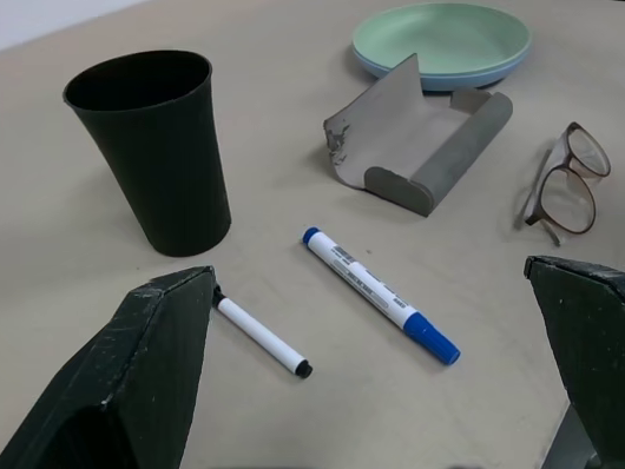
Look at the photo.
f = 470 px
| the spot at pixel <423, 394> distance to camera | 23.0 cm. |
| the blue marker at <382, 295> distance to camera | 26.1 cm. |
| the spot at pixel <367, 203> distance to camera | 33.8 cm. |
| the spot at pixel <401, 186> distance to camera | 32.5 cm. |
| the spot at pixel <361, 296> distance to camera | 27.7 cm. |
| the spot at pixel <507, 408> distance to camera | 22.1 cm. |
